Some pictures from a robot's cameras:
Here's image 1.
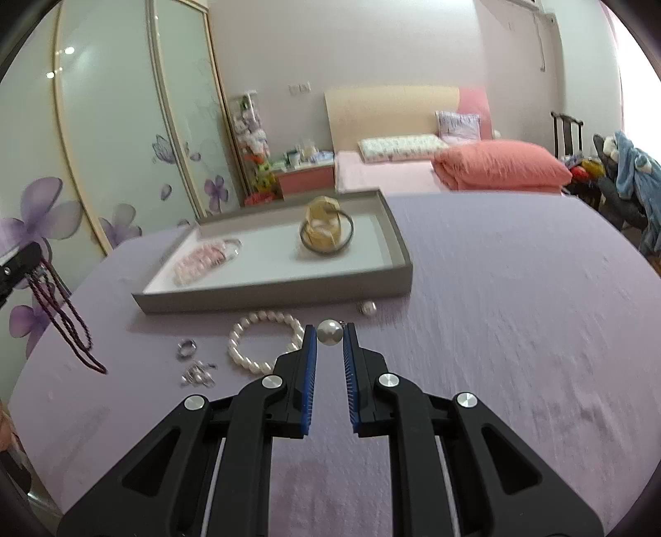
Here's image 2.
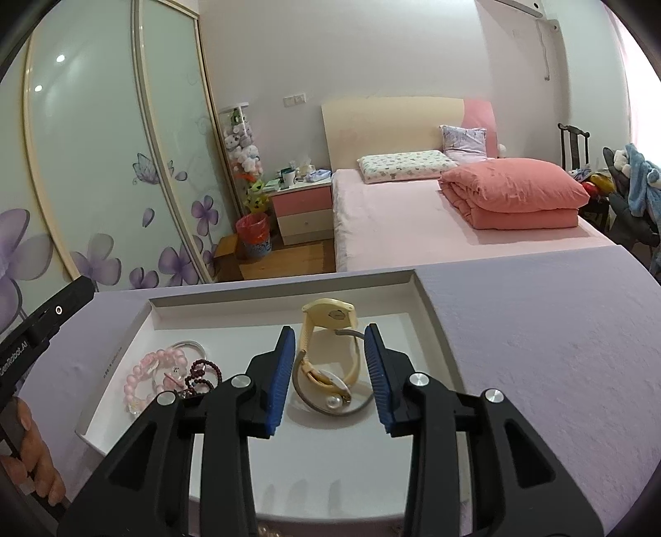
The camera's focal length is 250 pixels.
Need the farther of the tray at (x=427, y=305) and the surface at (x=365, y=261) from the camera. The surface at (x=365, y=261)
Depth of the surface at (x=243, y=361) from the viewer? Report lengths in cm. Approximately 21.9 centimeters
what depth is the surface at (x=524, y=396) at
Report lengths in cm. Approximately 13.7 centimeters
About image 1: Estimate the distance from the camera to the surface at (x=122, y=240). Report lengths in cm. Approximately 86.8 centimeters
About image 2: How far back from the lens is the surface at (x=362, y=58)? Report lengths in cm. Approximately 147.9 centimeters
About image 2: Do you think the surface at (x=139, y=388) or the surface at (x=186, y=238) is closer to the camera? The surface at (x=139, y=388)
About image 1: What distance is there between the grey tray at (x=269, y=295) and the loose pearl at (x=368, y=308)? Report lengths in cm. Approximately 9.1 centimeters
